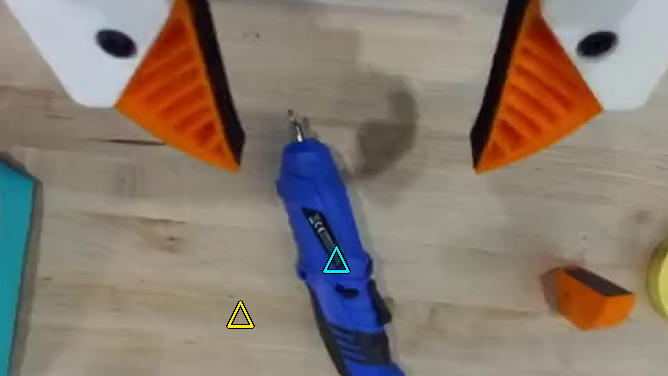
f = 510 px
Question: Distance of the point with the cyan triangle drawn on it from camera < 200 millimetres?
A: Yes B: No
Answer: B: No

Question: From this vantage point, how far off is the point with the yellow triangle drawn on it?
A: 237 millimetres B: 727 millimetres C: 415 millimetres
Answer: C: 415 millimetres

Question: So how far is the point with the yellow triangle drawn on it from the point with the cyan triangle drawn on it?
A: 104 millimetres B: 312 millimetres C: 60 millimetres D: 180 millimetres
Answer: A: 104 millimetres

